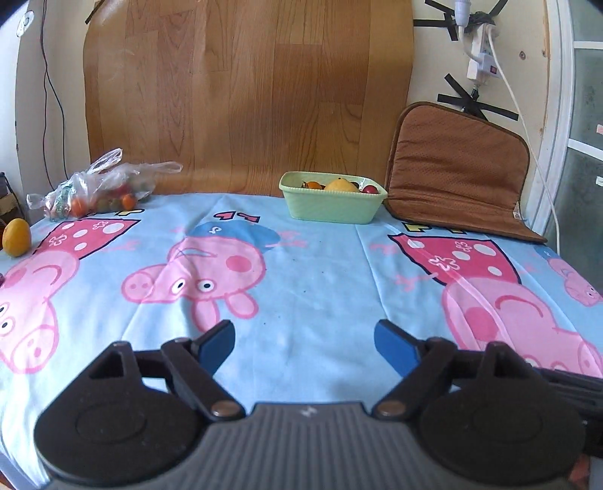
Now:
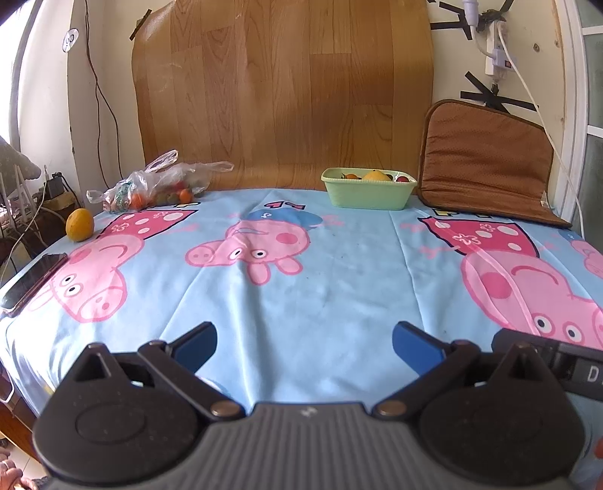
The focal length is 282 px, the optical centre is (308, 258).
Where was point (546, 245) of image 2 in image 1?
[526, 267]
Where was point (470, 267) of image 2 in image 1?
[452, 301]
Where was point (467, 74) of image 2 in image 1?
[447, 76]
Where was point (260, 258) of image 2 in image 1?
[208, 292]
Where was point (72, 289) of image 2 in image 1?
[4, 325]
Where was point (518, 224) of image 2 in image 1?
[494, 241]
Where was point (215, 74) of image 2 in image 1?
[168, 62]
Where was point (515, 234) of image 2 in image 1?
[493, 254]
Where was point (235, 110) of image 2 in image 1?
[187, 103]
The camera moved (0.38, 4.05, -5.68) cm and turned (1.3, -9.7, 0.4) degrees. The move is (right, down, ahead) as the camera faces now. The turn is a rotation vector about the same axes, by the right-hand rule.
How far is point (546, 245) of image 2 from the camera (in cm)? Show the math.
Same point in image 1: (526, 267)
Lens distortion: too large to triangulate
Depth ~ 33.9 cm
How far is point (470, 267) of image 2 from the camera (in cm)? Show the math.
Same point in image 1: (452, 301)
Lens distortion: too large to triangulate
Depth ~ 29.6 cm
